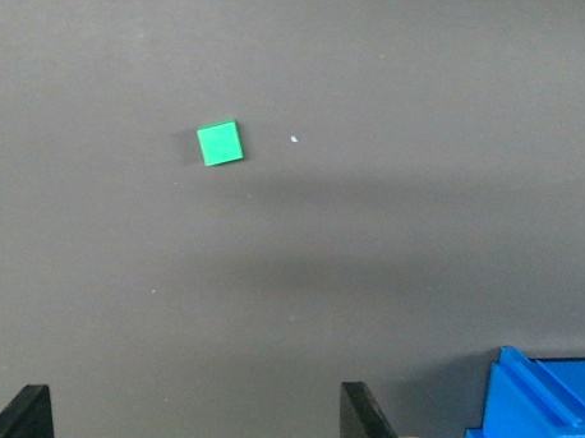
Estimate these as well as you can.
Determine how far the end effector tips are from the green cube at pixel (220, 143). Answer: Around 0.348 meters
